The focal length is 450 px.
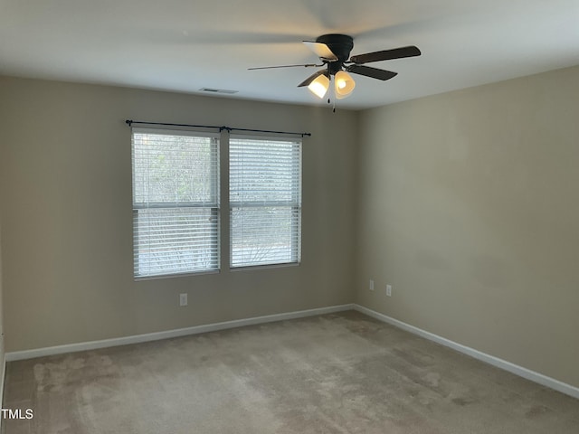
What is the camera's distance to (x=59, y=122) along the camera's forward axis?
3857 mm

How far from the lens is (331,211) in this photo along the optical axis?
5.26 m

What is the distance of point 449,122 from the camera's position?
4191 mm

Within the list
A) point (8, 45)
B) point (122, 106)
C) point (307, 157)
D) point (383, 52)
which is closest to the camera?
point (383, 52)

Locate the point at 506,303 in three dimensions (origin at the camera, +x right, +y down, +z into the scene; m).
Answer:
(1.79, 0.72, 3.72)

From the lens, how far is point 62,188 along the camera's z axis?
12.8ft

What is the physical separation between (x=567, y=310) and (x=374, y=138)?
2.65m

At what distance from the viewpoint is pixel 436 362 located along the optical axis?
12.7 feet

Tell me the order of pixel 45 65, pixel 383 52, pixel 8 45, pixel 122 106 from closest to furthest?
pixel 383 52, pixel 8 45, pixel 45 65, pixel 122 106

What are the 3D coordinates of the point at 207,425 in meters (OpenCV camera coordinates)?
(-0.51, 1.31, 2.82)

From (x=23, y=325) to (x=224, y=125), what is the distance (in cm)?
256

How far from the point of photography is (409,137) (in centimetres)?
465

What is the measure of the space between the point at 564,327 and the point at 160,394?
118 inches

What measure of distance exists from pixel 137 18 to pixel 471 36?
1845 mm

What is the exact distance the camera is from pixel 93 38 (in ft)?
8.70

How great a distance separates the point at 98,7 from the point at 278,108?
279 centimetres

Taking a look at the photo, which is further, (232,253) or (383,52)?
(232,253)

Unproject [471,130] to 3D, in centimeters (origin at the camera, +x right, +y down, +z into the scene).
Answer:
(161, -76, 397)

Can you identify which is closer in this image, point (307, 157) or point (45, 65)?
point (45, 65)

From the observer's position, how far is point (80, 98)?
3928mm

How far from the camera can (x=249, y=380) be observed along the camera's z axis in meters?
3.48

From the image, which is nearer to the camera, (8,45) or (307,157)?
(8,45)

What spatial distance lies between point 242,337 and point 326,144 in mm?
2326
